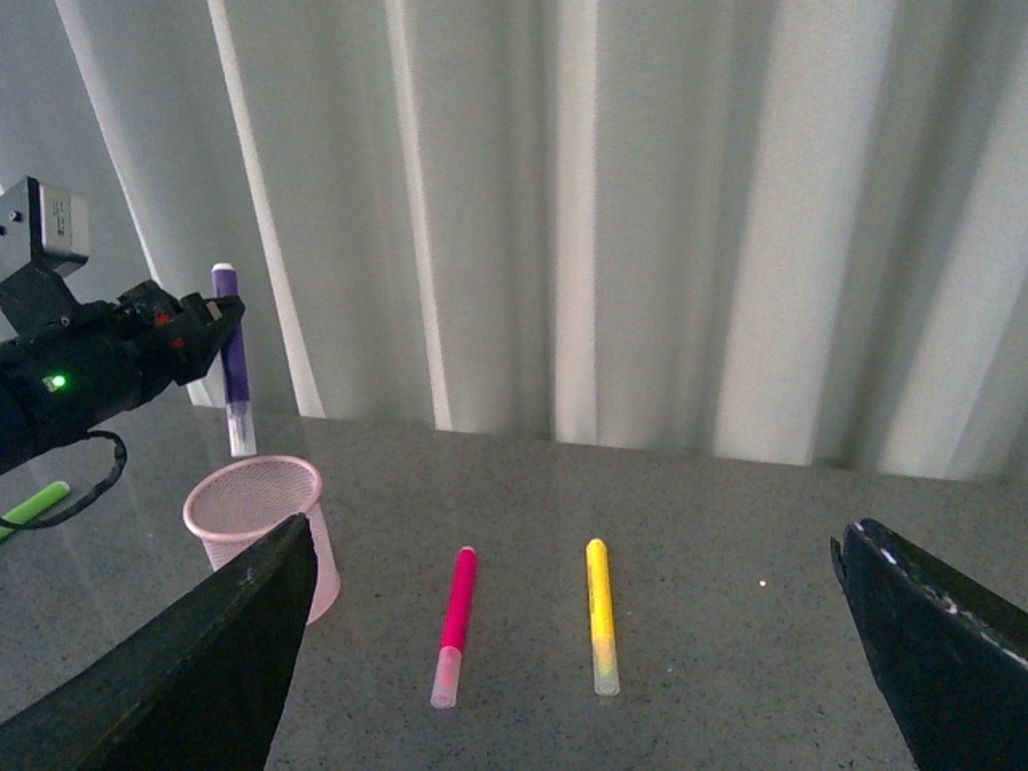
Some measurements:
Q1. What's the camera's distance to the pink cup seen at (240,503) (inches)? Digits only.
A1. 18.5

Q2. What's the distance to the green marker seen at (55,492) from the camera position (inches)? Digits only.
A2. 23.7

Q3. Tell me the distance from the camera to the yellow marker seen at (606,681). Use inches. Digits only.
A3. 16.2

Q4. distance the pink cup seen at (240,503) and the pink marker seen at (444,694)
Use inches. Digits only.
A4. 8.0

